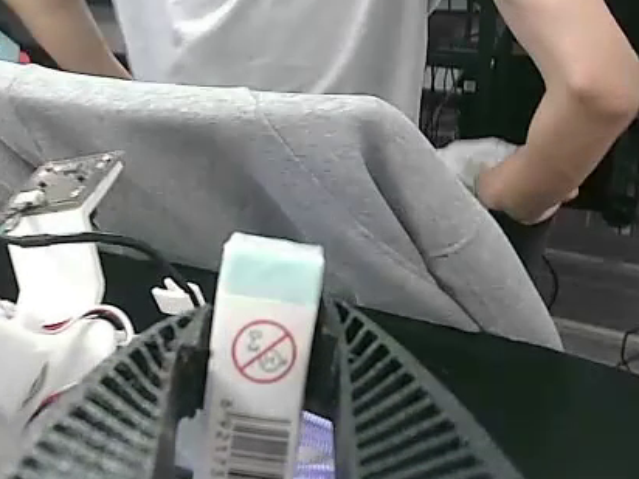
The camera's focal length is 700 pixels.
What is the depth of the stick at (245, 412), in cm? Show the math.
True span ≈ 1.8 cm
Edge pixels: (203, 406), (300, 421)
Apparent span = √((300 − 203)² + (421 − 406)²) = 98 px
Distance from the camera = focal length × true span ÷ apparent span = 700 × 1.8 ÷ 98 = 12.9 cm
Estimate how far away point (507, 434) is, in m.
0.476
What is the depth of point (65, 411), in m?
0.100
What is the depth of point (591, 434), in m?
0.471
